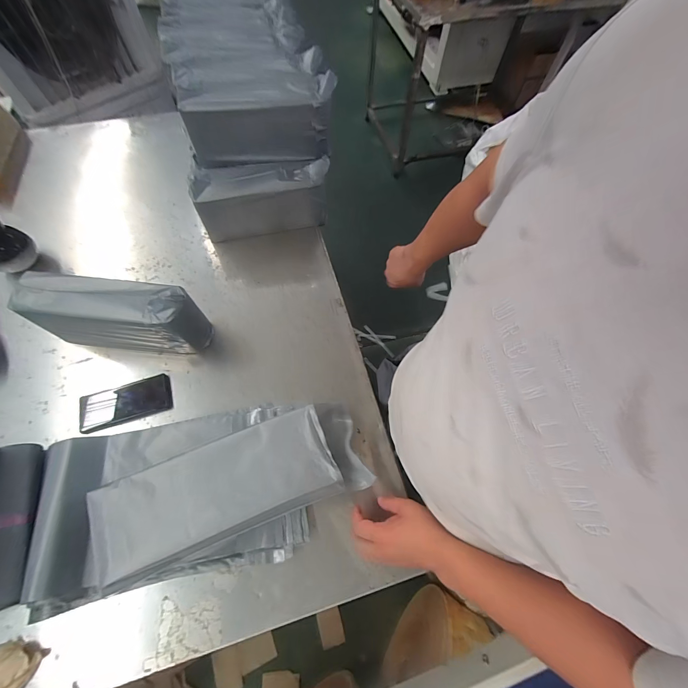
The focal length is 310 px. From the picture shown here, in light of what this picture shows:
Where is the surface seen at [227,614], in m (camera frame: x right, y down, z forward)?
(-0.185, 0.430, 0.499)

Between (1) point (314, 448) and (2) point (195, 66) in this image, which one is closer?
(1) point (314, 448)

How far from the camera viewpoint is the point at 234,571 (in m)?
0.517

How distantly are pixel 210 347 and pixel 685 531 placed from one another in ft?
2.351

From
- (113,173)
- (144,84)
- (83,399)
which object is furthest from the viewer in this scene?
(144,84)

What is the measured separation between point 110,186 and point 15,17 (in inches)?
51.05

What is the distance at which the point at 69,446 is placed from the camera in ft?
1.814

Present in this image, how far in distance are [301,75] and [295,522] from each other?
89.2cm

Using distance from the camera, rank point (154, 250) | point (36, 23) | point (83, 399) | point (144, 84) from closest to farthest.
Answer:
1. point (83, 399)
2. point (154, 250)
3. point (36, 23)
4. point (144, 84)

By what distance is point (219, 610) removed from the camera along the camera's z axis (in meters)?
0.502

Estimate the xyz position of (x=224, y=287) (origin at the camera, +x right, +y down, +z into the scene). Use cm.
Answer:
(-28.6, -13.5, 75.4)

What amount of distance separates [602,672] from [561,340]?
35.6 centimetres

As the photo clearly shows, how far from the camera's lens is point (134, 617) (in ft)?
1.631

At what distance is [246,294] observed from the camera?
2.444ft

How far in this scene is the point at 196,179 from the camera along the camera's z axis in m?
0.706

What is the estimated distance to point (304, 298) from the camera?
74.6cm

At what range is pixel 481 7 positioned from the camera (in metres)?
1.551

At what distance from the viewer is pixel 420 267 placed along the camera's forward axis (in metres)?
0.657

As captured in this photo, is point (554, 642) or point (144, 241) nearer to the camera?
point (554, 642)

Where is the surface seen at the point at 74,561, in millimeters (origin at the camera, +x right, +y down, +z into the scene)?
(-422, 340, 492)

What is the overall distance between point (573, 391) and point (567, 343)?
0.031 m

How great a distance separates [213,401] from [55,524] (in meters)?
0.295
